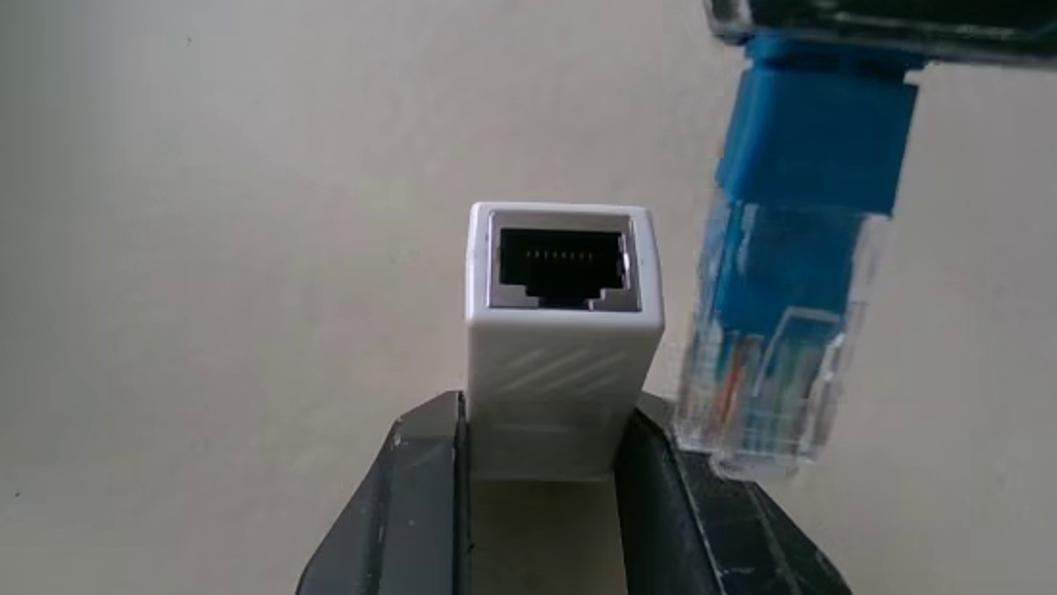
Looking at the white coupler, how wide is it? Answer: 0.8 inches.
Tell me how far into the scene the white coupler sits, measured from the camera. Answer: 3.1 inches.
